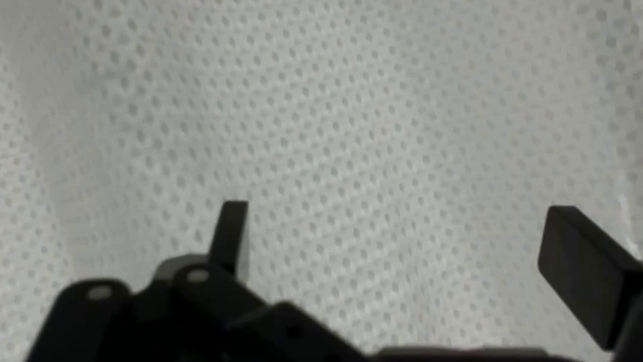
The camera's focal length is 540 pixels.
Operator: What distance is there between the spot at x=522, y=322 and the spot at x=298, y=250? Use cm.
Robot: 11.3
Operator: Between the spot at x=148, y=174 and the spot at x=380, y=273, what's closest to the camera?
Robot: spot at x=148, y=174
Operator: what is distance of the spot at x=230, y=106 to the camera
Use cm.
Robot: 20.8
